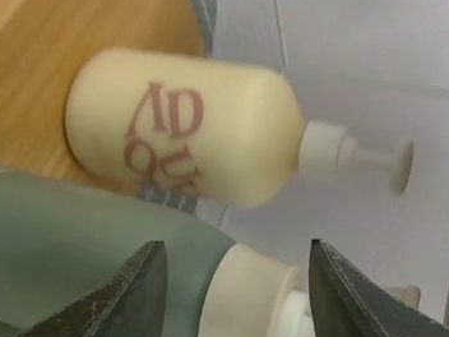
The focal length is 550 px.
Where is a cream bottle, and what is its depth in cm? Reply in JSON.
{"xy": [184, 124], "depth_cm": 28.8}
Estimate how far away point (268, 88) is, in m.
0.283
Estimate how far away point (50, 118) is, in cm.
30.4
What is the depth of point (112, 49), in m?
0.326
